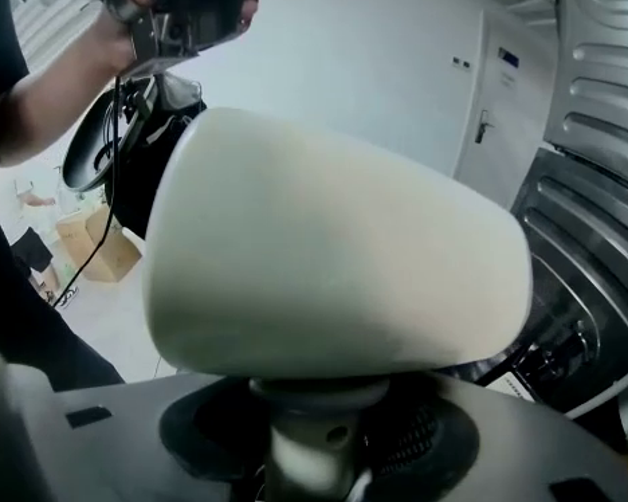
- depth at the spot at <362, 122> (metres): 1.5
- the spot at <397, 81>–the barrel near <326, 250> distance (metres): 2.0
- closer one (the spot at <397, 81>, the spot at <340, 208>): spot at <340, 208>
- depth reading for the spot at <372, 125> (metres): 1.5
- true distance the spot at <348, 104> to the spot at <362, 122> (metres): 0.2
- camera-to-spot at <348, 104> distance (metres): 1.5
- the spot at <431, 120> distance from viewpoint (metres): 1.5
